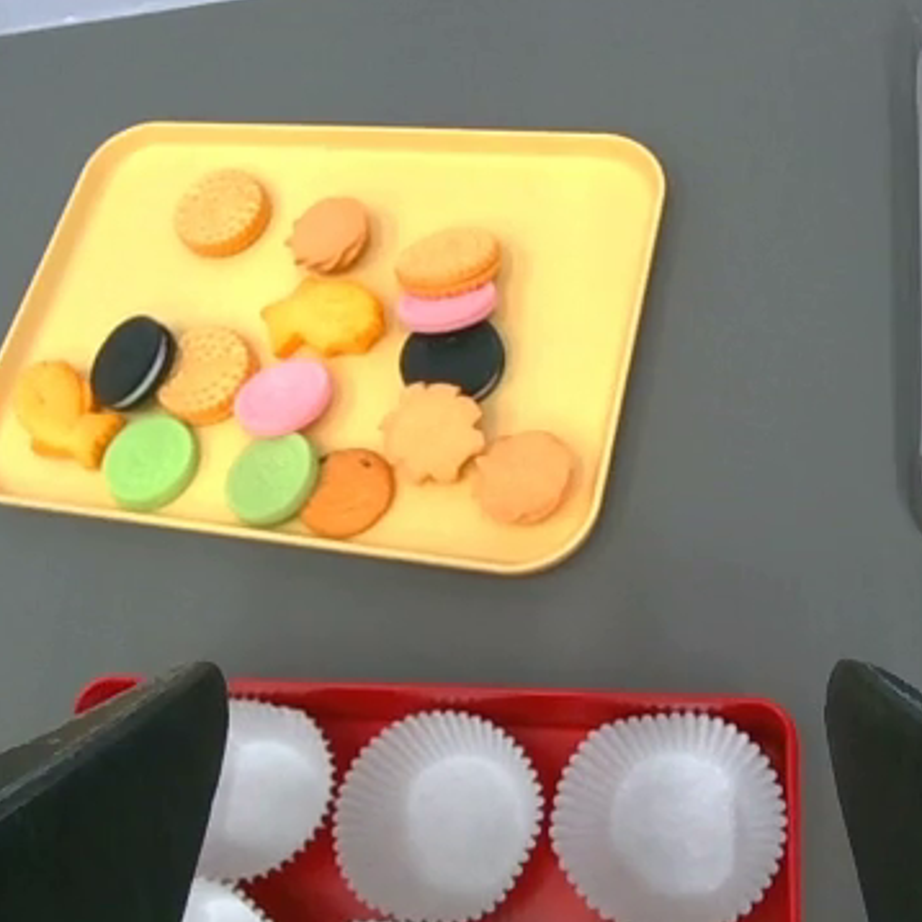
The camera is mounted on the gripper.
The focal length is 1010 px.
Would a coin placed midway between the pink cookie at [282, 397] and the black cookie at [140, 351] be on the right of the black cookie at [140, 351] in the photo?
a) no b) yes
b
For an arm entering from the left edge of the camera's view, which of the pale orange cookie at [431, 433] or the pink cookie at [282, 397] is first in line?
a) the pale orange cookie b) the pink cookie
b
Reading the objects left to right like words in a sentence, does the pale orange cookie at [431, 433] come before or after the black cookie at [140, 351]?
a) before b) after
b
